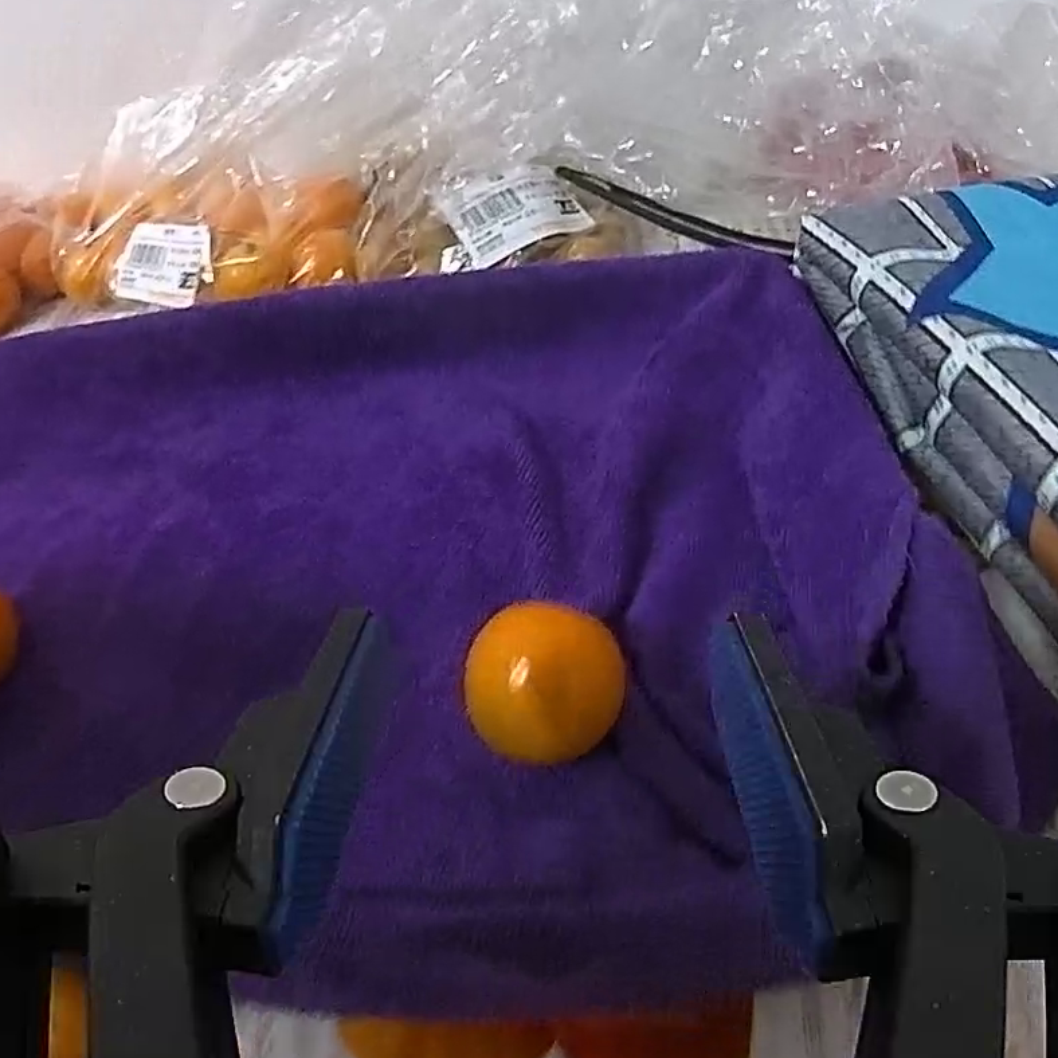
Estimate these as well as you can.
<question>Which is closest to the camera between the purple towel at (649, 443) and the orange at (544, 667)?</question>
<answer>The orange is nearer the lens.</answer>
<question>Is the orange at (544, 667) small enough across to fit a 50 mm opening? Return a boolean.</question>
<answer>true</answer>
<question>Estimate how far the purple towel at (649, 443) lies from the orange at (544, 667) in the physical scene.</question>
<answer>I get 88 mm.</answer>
